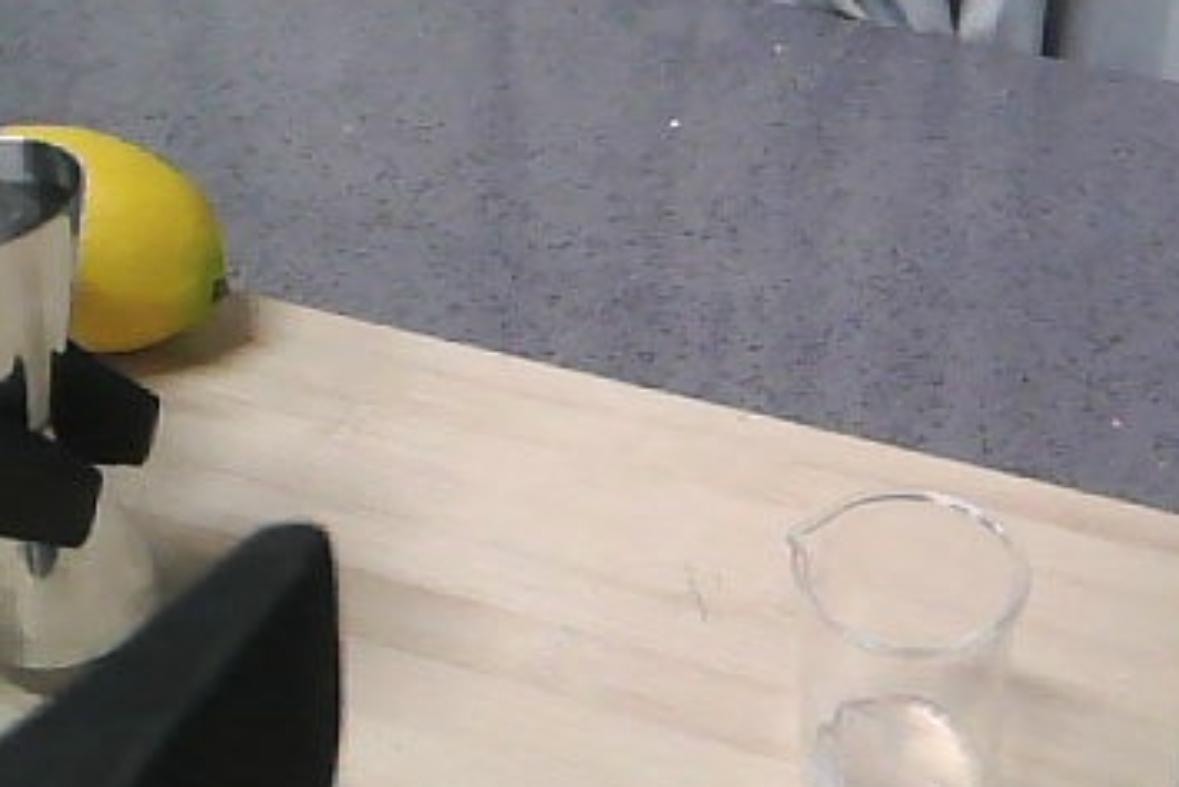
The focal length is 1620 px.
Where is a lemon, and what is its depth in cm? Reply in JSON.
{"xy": [151, 270], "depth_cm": 45.8}
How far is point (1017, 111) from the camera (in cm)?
68.9
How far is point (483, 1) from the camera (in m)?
0.77
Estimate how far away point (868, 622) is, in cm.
36.4
